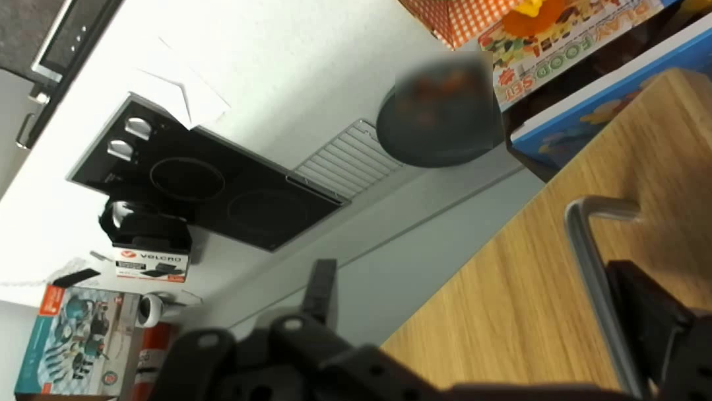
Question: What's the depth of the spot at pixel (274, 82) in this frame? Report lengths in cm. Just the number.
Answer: 87.1

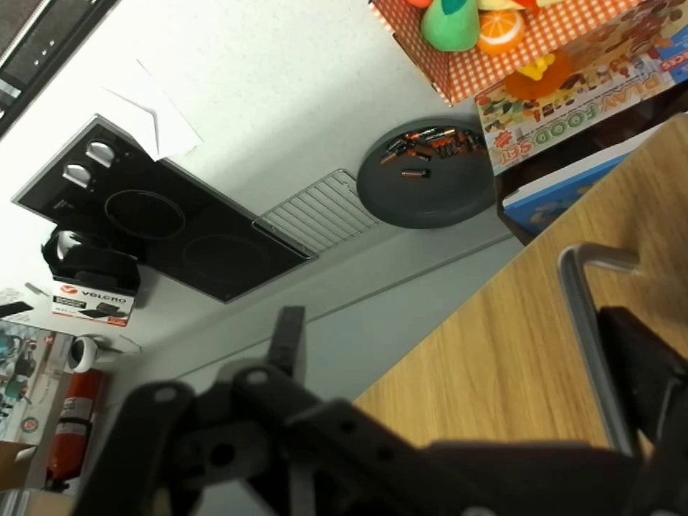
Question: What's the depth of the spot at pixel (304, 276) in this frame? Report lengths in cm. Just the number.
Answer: 124.9

